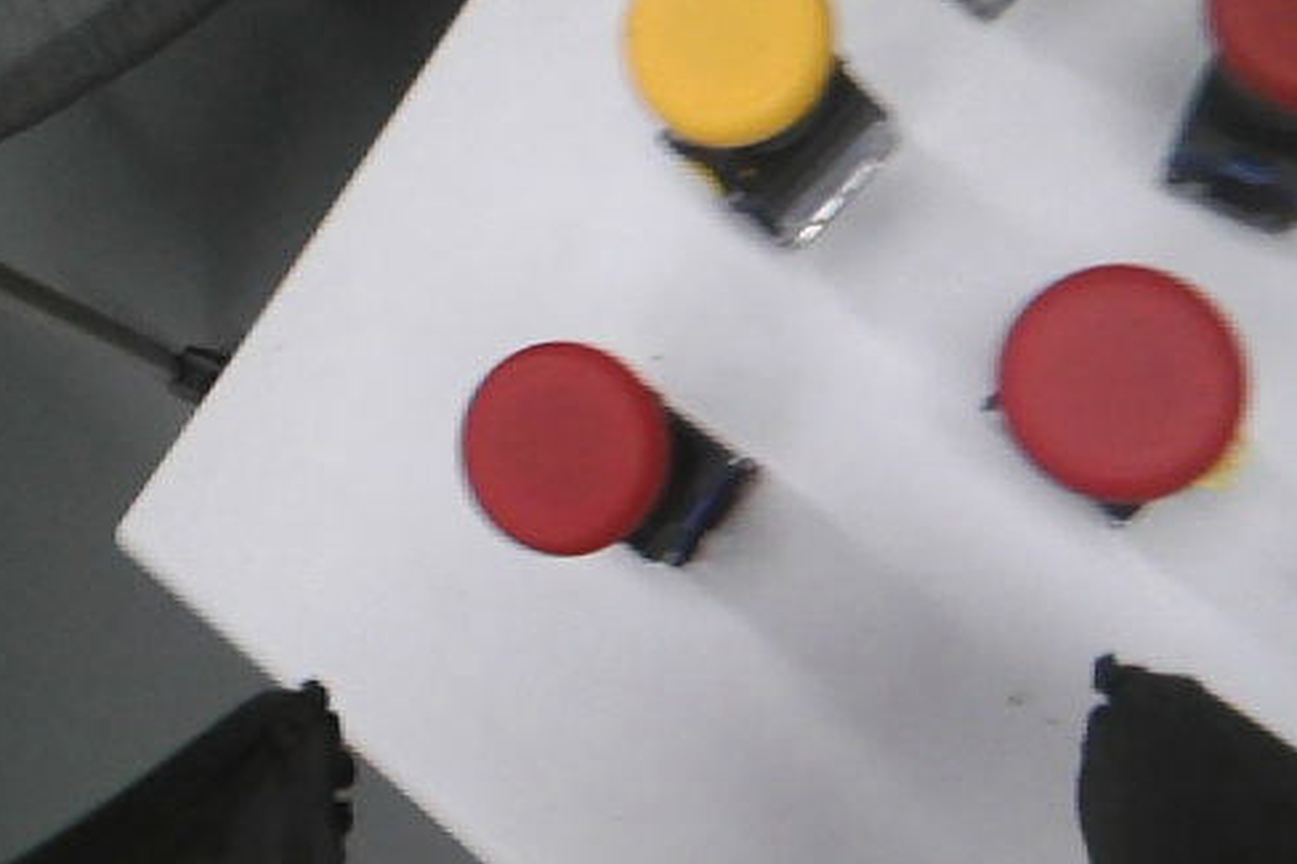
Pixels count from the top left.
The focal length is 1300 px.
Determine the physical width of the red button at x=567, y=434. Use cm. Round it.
~4 centimetres
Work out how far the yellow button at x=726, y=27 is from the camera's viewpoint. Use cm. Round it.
~22 centimetres
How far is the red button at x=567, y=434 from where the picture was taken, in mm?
~226 millimetres
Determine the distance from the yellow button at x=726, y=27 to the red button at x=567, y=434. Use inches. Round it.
~3 inches
